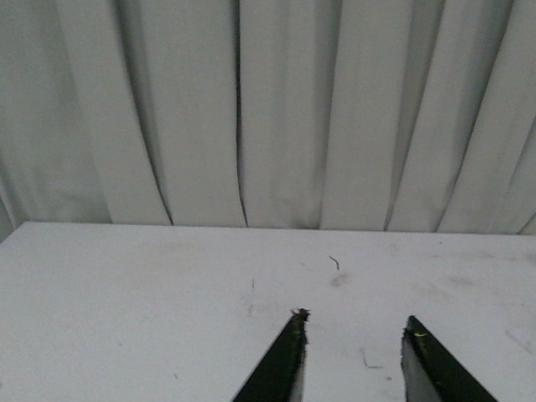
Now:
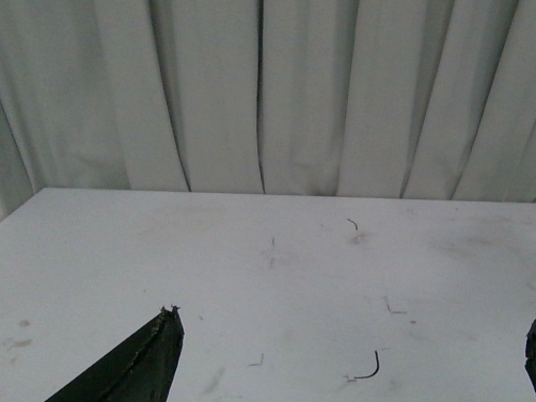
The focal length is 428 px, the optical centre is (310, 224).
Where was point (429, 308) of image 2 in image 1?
hidden
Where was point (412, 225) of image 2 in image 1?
[394, 263]
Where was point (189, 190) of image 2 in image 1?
[171, 223]
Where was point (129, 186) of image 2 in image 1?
[110, 219]
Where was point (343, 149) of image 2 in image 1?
[324, 186]
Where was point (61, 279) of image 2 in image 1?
[37, 331]
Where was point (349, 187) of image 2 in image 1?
[332, 221]
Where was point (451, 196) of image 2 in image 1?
[435, 229]
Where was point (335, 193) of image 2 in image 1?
[319, 226]
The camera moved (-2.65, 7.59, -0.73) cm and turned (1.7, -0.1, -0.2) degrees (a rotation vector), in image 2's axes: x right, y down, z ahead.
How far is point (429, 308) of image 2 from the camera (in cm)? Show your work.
In image 1: hidden, so can't triangulate
Depth by eye ≈ 48.8 cm
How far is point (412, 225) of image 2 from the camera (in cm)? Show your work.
In image 1: (394, 263)
Lens distortion: small
Without the rotation = (394, 263) rotated by (-1.7, 0.1, 0.2) degrees = (395, 276)
Disparity in y = 276 − 225 = 51 px
Pixels from centre = 276 − 224 = 52 px
Depth = (focal length × move down − pixels from centre × move ahead) ÷ disparity = (428 × 7.59 − 52 × (-0.73)) ÷ 51 = (3248.52 − (-37.96)) ÷ 51 = 3286.48 ÷ 51 = 64.4 cm
